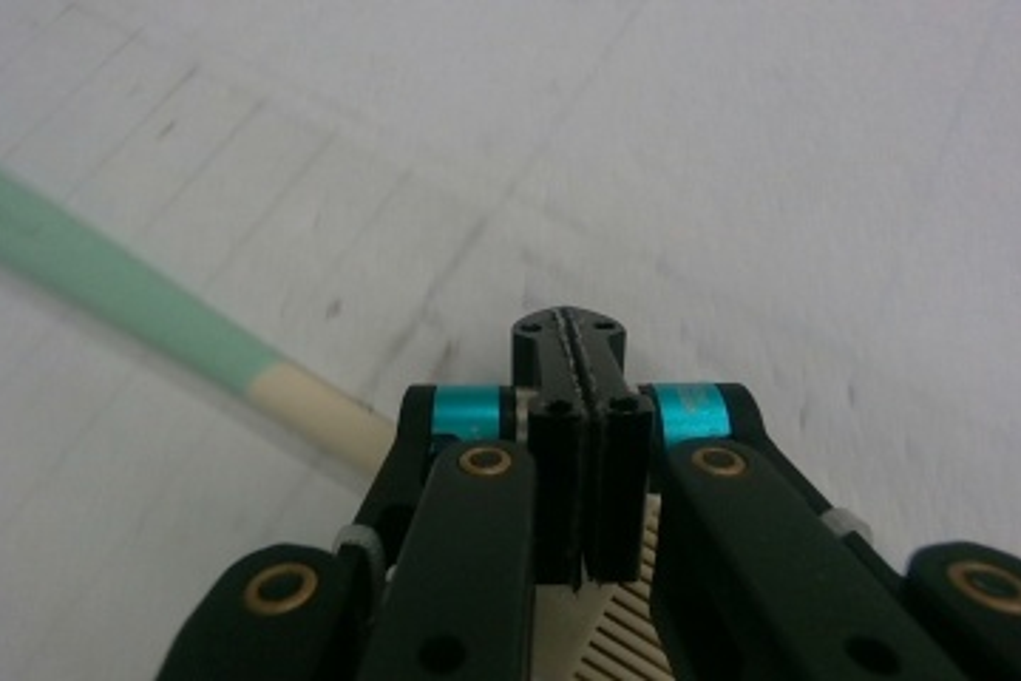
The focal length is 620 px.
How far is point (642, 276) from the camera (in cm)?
12.0
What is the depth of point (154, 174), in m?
0.130
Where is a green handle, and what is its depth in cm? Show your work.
Location: (69, 268)
Edges: (63, 290), (98, 231)
Size in pixels = √((98 - 63)² + (290 - 231)²) = 69 px
Physical size ≈ 1.4 cm
Depth = focal length × physical size / size in pixels = 620 × 1.4 / 69 = 12.6 cm
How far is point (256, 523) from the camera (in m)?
0.105
